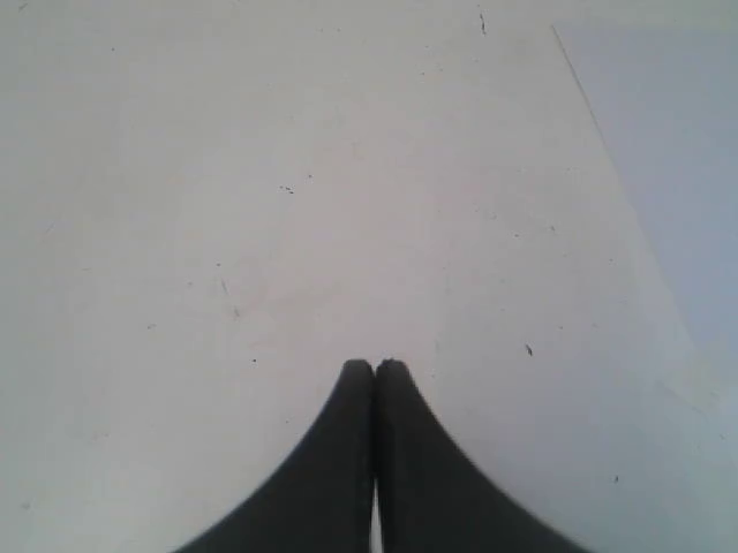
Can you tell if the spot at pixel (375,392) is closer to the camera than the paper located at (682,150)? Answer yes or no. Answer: Yes.
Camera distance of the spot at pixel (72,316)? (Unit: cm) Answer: 25.2cm, roughly.
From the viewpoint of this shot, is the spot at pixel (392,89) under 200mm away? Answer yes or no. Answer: No.
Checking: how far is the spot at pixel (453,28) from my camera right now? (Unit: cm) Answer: Around 42.0cm.
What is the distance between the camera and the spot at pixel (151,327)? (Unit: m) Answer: 0.251m.
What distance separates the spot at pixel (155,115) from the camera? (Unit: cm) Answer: Its depth is about 33.3cm.
